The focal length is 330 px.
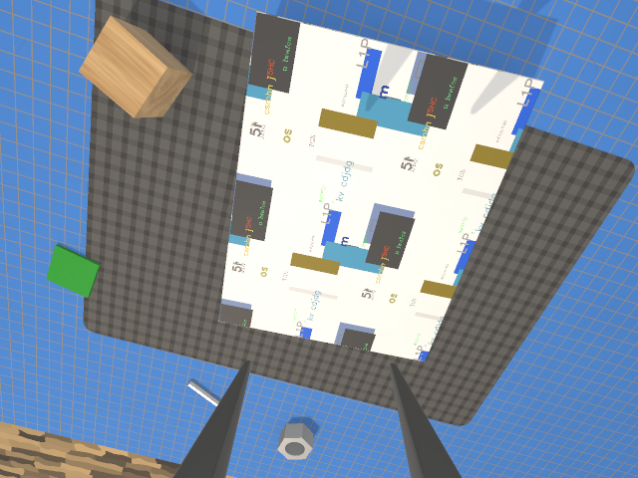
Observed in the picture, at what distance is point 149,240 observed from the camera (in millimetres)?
333

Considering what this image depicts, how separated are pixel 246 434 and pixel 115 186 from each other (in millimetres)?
345

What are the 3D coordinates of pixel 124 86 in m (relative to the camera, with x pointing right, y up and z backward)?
(-0.141, 0.111, -0.238)

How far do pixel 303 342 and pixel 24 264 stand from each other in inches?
12.21

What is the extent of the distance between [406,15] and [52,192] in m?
0.36

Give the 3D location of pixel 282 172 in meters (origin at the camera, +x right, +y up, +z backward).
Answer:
(-0.028, 0.050, -0.249)

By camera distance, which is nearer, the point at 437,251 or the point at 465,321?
the point at 437,251

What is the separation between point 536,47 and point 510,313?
251 millimetres

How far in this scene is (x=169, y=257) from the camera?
33.9cm

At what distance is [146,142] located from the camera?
297 mm

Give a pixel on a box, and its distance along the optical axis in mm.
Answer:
(362, 184), 250 mm

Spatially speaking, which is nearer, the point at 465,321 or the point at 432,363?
the point at 465,321

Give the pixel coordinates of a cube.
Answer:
(135, 70)

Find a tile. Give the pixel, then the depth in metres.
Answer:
(73, 271), 0.345 metres

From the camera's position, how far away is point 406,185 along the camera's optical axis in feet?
0.82

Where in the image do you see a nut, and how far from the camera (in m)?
(295, 435), 0.405 m

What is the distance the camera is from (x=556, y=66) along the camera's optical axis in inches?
10.42

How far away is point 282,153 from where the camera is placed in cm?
24.4

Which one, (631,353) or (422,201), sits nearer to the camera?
(422,201)

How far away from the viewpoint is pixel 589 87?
0.27 m

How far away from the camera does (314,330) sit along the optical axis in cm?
30.1
